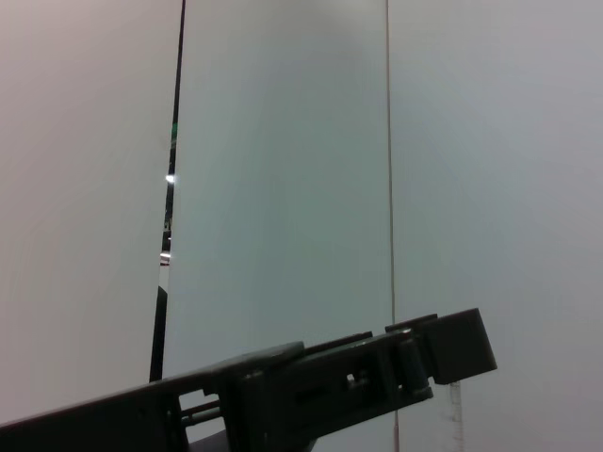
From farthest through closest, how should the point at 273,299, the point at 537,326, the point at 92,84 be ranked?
the point at 92,84
the point at 273,299
the point at 537,326

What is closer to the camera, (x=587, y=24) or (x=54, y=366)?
(x=587, y=24)

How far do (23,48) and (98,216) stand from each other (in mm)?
228

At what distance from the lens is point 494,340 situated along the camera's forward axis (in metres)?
0.46

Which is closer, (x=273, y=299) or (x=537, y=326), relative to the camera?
(x=537, y=326)

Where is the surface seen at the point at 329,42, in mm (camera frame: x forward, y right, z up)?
(662, 25, 214)

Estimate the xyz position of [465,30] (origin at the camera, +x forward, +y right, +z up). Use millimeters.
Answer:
(532, 146, 182)

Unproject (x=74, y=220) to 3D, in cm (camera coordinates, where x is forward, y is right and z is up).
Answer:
(74.3, -30.1, 0.9)

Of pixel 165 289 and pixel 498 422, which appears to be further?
pixel 165 289

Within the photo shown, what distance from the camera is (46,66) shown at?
74.3cm

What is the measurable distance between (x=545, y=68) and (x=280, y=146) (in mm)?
318

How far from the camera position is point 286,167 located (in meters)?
0.68

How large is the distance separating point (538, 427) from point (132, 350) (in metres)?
0.54

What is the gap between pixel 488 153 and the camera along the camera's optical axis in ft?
1.62

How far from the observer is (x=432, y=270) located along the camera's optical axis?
0.51 m

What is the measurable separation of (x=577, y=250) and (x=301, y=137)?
340 millimetres

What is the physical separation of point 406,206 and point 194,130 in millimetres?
401

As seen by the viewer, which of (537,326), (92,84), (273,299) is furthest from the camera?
(92,84)

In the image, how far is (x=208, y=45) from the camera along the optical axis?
2.747ft

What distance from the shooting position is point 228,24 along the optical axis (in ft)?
2.67

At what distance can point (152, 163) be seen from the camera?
2.727 ft

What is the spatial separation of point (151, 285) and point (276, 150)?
278 mm

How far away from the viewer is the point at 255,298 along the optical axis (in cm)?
67.6
